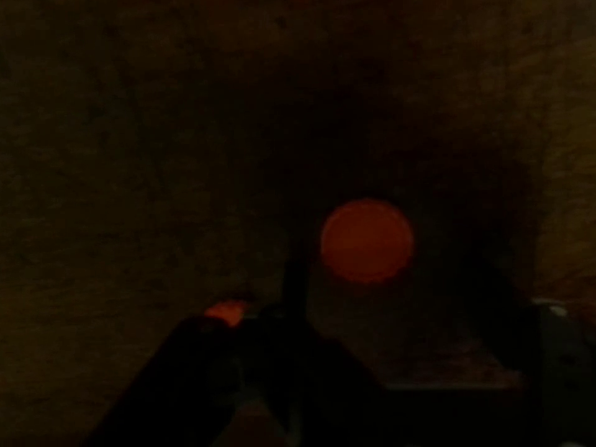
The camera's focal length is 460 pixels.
Query: Estimate the distance that separates the surface at x=555, y=102 and the surface at x=272, y=167. Give it in inches. Answer in JSON.
Result: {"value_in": 3.4}
Query: Locate a full disc and estimate the distance from the camera (inches). Answer in JSON.
Result: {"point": [367, 241], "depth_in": 6.0}
